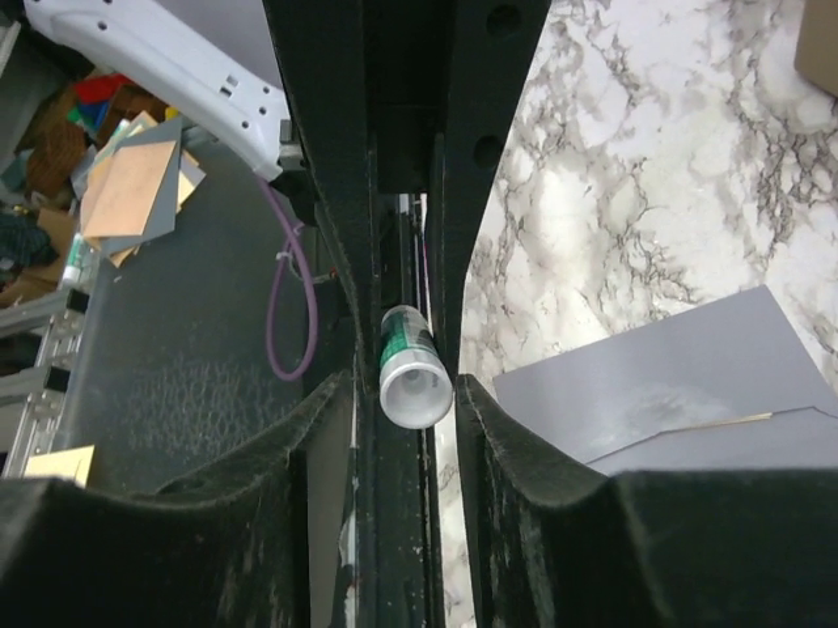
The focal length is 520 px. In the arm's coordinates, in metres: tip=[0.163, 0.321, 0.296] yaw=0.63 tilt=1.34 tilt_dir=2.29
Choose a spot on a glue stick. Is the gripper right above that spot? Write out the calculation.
Glue stick: at (417, 391)
Going straight down, the gripper lands at: (402, 384)
Offset right in the picture ≈ 0.006 m
Offset up in the picture ≈ -0.005 m
Picture right, in the arm's axes = (cos(yaw), sin(yaw)) = (cos(0.63), sin(0.63)) = (0.808, 0.589)
Picture up, in the arm's axes = (-sin(yaw), cos(yaw)) = (-0.589, 0.808)
Move = offset right * picture right + offset up * picture up = 0.006 * (0.808, 0.589) + (-0.005) * (-0.589, 0.808) = (0.008, -0.001) m
Goal = tip + move = (0.163, 0.321) + (0.008, -0.001) = (0.171, 0.320) m
Distance to move = sqrt(0.008^2 + (-0.001)^2) = 0.008 m
Lined up (within 0.02 m)? 0.008 < 0.02, so yes
